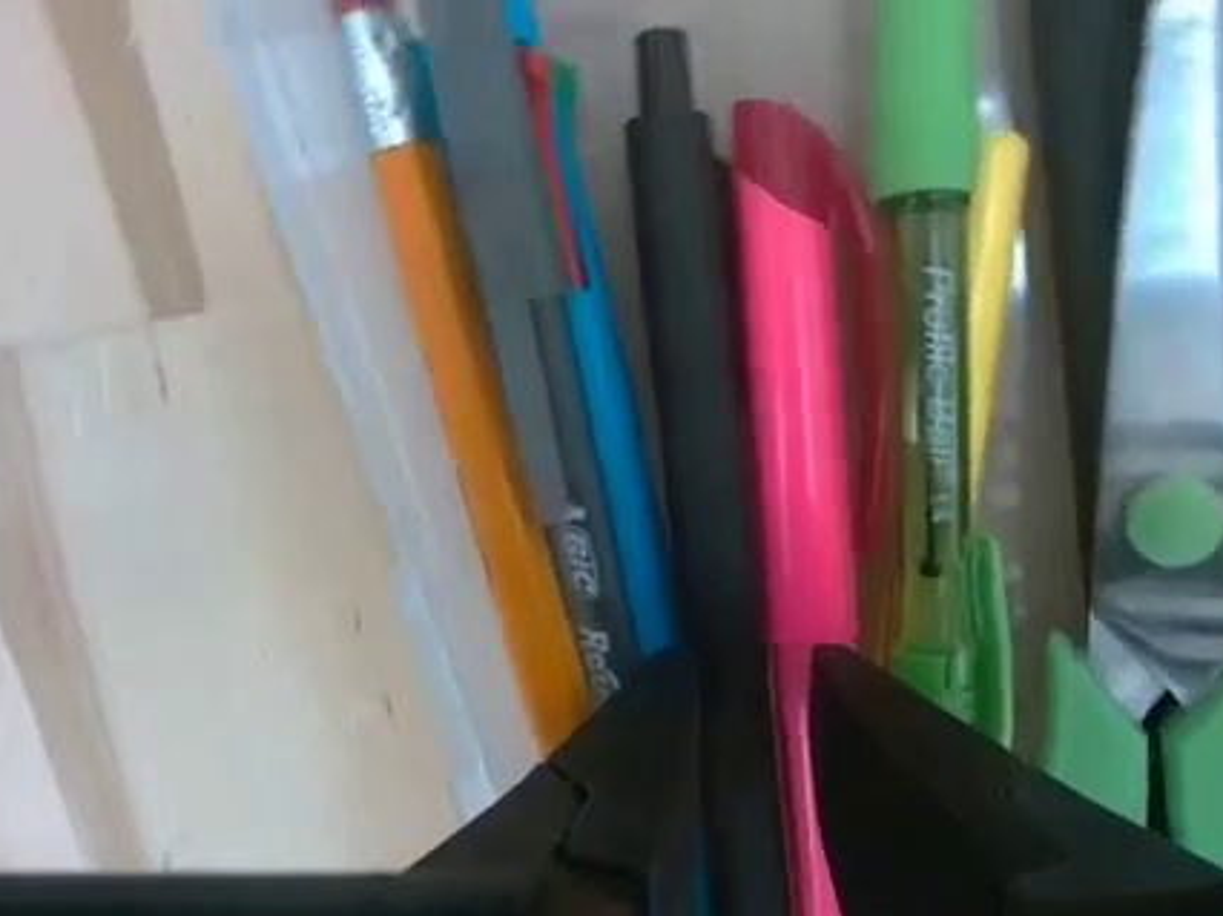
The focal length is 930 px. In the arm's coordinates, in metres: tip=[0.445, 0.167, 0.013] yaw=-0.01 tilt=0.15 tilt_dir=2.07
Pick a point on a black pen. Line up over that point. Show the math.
Black pen: pixel (687, 343)
Going straight down, the gripper lands at: (753, 678)
Offset right in the image ≈ -0.008 m
Offset up in the image ≈ 0.039 m
Image right, in the arm's axes = (cos(yaw), sin(yaw)) = (cos(-0.01), sin(-0.01)) = (1.000, -0.010)
Image up, in the arm's axes = (-sin(yaw), cos(yaw)) = (0.010, 1.000)
Move = offset right × image right + offset up × image up = -0.008 × (1.000, -0.010) + 0.039 × (0.010, 1.000) = (-0.008, 0.039) m
New position = tip + move = (0.445, 0.167) + (-0.008, 0.039) = (0.437, 0.206) m
Distance to move = √((-0.008)² + 0.039²) = 0.040 m
Lined up to begin with (within 0.02 m)? 0.040 ≥ 0.02, so no
